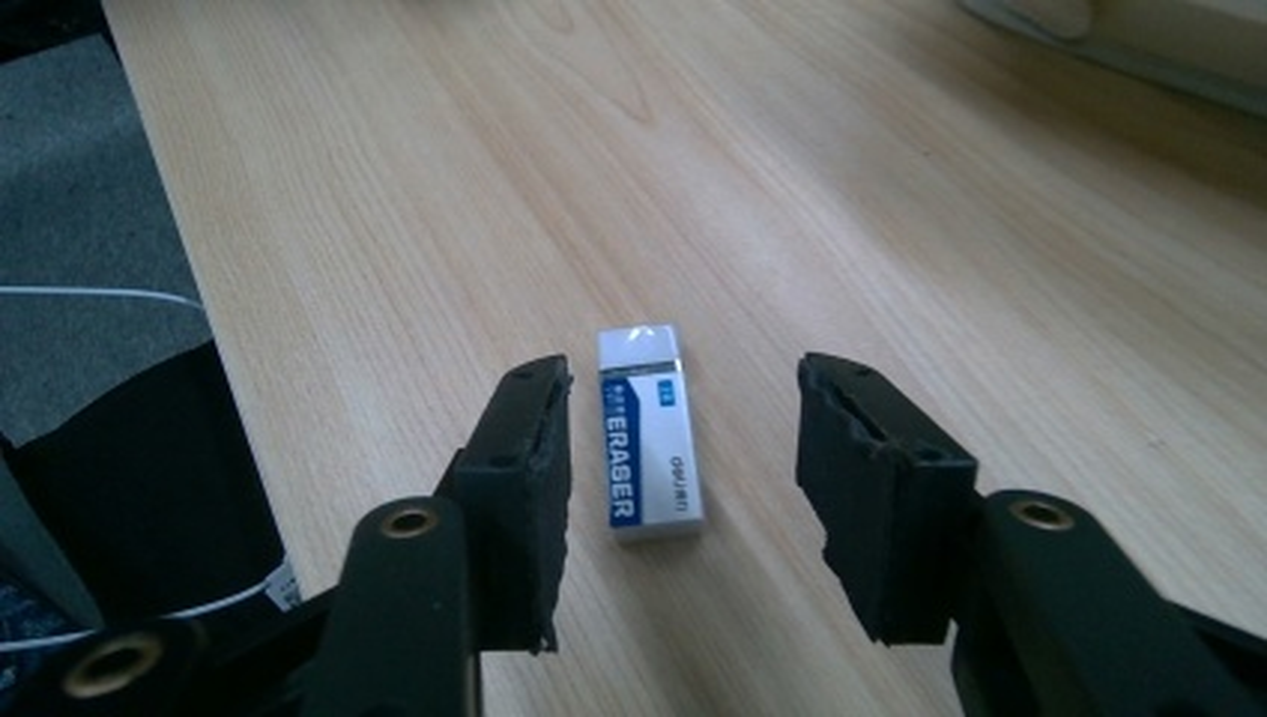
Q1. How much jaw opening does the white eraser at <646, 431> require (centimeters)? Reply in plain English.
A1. From the image, the width of the white eraser at <646, 431> is estimated at 1.7 centimeters.

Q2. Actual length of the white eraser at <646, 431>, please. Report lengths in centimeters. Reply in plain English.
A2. The longest side of the white eraser at <646, 431> is approximately 4.2 centimeters.

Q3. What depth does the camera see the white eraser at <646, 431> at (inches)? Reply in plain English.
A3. The z-distance from the camera to the white eraser at <646, 431> is 4.9 inches.

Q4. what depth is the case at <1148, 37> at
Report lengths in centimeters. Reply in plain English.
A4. From the lens, the case at <1148, 37> is about 15.9 centimeters away.

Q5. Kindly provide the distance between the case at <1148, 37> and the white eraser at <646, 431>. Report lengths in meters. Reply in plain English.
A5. The Euclidean distance from the case at <1148, 37> to the white eraser at <646, 431> measures 0.159 meters.

